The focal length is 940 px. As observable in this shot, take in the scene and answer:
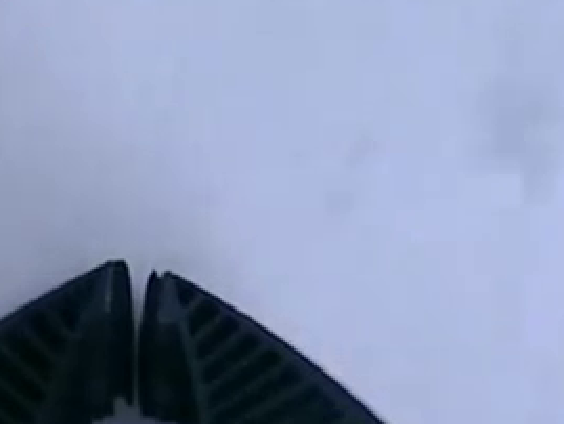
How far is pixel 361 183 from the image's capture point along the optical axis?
148 millimetres

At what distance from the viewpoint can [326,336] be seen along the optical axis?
0.142 m

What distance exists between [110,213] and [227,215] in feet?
0.058

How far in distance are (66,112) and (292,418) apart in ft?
0.213

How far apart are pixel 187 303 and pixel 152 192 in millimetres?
27

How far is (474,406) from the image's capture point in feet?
0.474

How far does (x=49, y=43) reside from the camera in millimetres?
143

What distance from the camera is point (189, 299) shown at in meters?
0.121

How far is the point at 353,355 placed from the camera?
14.3 centimetres

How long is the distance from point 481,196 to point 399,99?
0.019 meters

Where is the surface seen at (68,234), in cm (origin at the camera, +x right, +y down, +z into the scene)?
(-3.2, 0.3, 13.8)

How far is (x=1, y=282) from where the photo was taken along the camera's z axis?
0.444 feet

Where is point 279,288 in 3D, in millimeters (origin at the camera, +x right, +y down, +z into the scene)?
(0, 11, 142)

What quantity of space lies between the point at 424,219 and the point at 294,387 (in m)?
0.052

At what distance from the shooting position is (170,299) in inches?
4.71

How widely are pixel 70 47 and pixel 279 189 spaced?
0.129ft

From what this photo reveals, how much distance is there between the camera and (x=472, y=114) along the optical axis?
0.153m

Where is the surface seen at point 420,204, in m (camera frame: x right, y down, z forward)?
(0.021, -0.001, 0.149)
